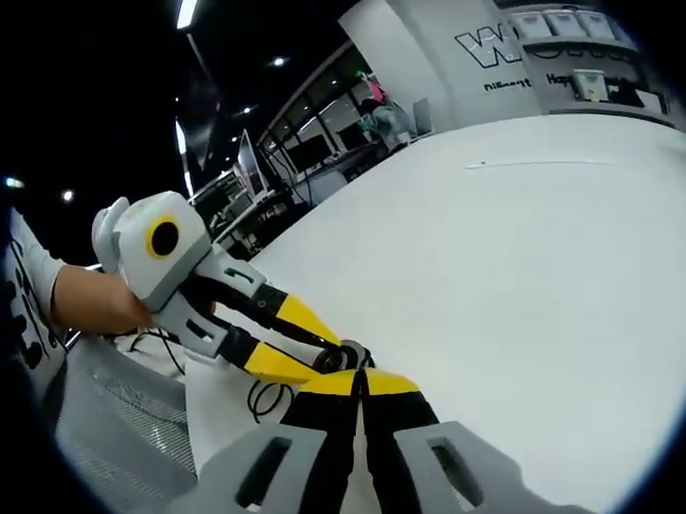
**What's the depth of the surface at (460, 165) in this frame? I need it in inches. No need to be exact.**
15 in

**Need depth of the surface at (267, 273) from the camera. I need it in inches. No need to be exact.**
16 in

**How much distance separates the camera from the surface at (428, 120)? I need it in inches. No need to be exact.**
66 in

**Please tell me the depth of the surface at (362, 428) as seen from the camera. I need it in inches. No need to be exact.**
4 in

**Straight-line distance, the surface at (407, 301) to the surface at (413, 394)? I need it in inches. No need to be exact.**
4 in

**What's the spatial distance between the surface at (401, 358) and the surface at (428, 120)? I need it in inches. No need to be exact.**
85 in

